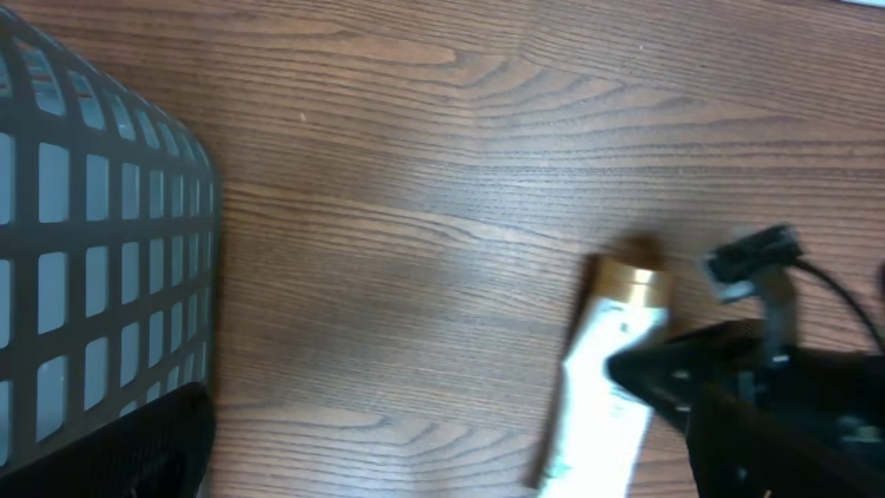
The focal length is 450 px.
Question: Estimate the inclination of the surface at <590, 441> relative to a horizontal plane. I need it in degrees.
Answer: 22

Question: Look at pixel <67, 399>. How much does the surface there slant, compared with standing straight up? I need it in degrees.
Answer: 6

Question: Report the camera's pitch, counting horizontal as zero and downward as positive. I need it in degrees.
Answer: 85

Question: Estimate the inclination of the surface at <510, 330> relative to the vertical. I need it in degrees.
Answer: 90

